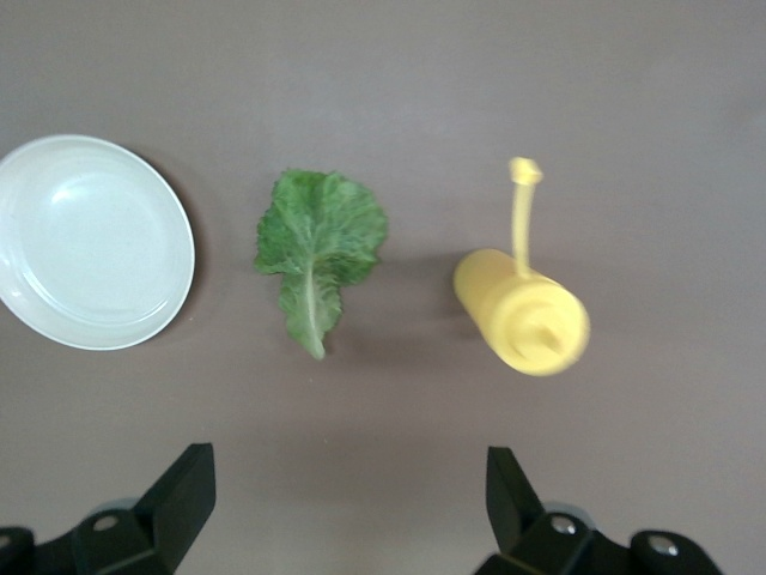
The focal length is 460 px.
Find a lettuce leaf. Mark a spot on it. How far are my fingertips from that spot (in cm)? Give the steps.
Where the fingertips would meet: at (355, 458), depth ≈ 16.4 cm
Lettuce leaf: at (323, 228), depth ≈ 43.2 cm
Ahead = object depth - fingertip depth = 43.2 - 16.4 = 26.8 cm
Right of the fingertips ≈ -4.7 cm
Down from the fingertips ≈ -11.7 cm
Distance = √(ahead² + right² + down²) = √(26.8² + (-4.7)² + (-11.7)²) = 29.6 cm
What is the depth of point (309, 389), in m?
0.483
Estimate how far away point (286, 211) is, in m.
0.419
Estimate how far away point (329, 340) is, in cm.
47.2
